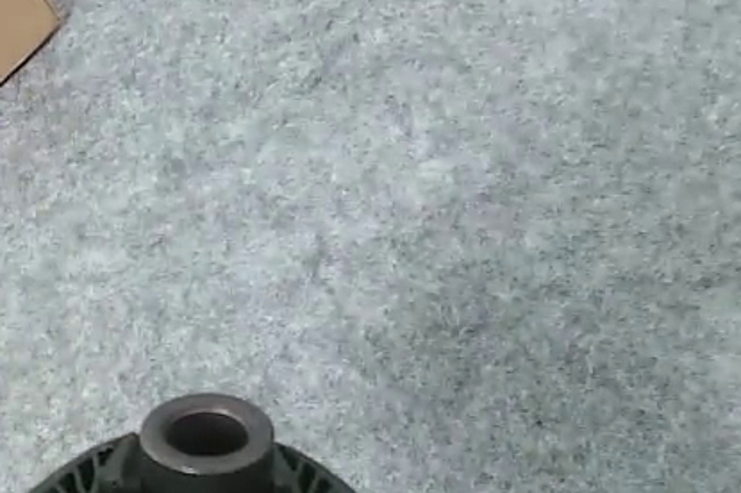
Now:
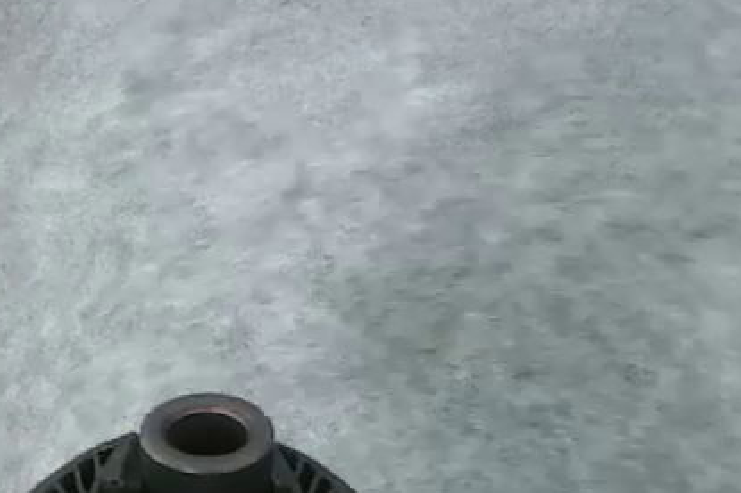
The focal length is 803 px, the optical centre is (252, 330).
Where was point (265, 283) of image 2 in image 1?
[292, 343]
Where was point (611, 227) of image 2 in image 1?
[618, 281]
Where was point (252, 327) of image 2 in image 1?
[281, 385]
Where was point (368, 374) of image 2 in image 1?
[390, 424]
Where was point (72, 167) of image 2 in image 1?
[113, 240]
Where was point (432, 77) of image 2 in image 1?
[450, 148]
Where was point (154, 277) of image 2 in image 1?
[188, 340]
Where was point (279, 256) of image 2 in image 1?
[304, 315]
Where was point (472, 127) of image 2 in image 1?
[482, 192]
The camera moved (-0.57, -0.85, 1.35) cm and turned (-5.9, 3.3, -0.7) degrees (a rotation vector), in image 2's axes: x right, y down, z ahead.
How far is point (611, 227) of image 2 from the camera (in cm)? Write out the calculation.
In image 1: (618, 281)
Lens distortion: small
Corrected for the turn = (618, 281) rotated by (5.9, -3.3, 0.7) degrees = (568, 204)
Parallax in x = 568 - 611 = -43 px
Pixels from centre = 568 - 252 = 316 px
Depth = (focal length * move right - pixels from centre * move ahead) / parallax = (803 * (-0.57) - 316 * 1.35) / (-43) = (-457.71 - 426.6) / (-43) = -884.31 / (-43) = 20.6 cm
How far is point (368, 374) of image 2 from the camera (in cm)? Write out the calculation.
In image 1: (390, 424)
Lens distortion: small
Corrected for the turn = (390, 424) rotated by (5.9, -3.3, 0.7) degrees = (341, 342)
Parallax in y = 342 - 374 = -32 px
Pixels from centre = 342 - 330 = 12 px
Depth = (focal length * move down - pixels from centre * move ahead) / parallax = (803 * (-0.85) - 12 * 1.35) / (-32) = (-682.55 - 16.2) / (-32) = -698.75 / (-32) = 21.8 cm
